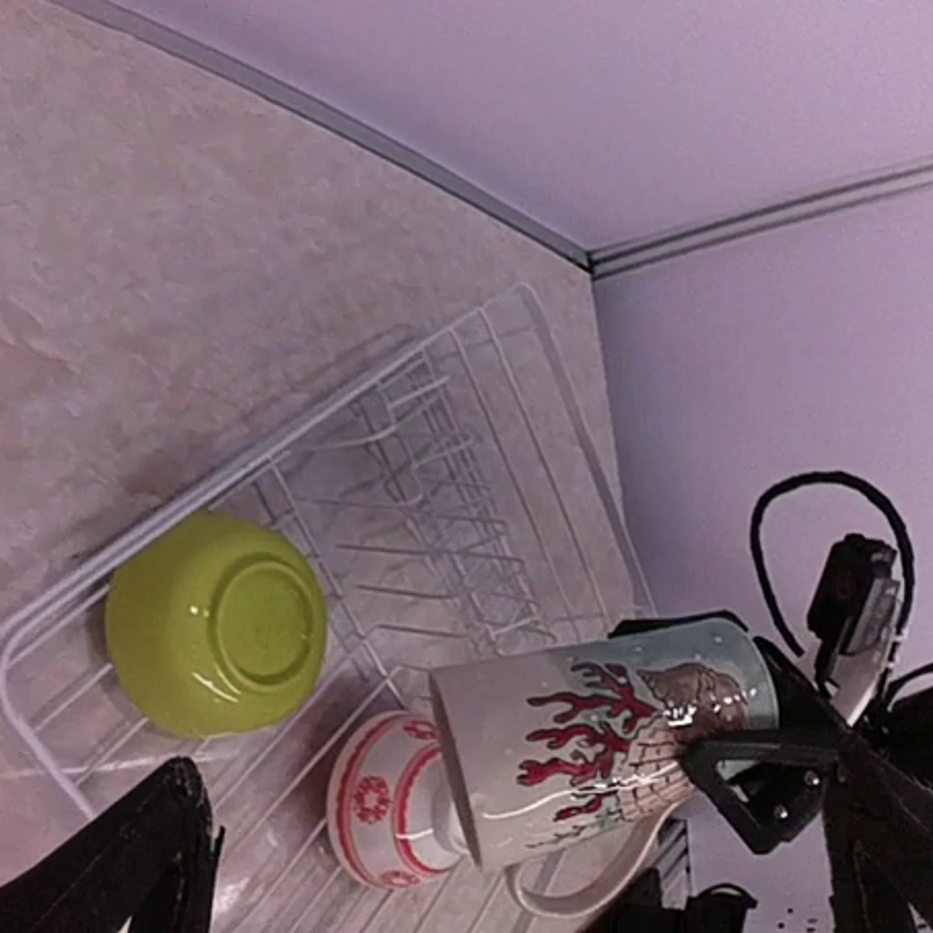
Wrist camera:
[request] If only the left half of the picture were blacked out, would the lime-green bowl @ (x=213, y=612) be mostly blacked out too?
a. no
b. yes
[reply] b. yes
[request] To move the lime-green bowl @ (x=213, y=612) farther from the frame's centre, would a right or left pan of the camera help?
a. left
b. right
[reply] b. right
